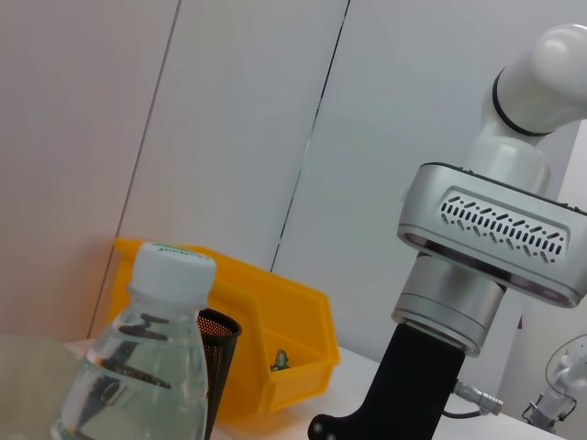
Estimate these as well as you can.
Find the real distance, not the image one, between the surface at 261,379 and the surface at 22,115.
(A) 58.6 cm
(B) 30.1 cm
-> B
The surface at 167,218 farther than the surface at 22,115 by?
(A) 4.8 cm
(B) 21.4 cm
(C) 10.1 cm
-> B
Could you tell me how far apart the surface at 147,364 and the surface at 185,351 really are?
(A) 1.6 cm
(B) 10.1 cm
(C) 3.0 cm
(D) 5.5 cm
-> A
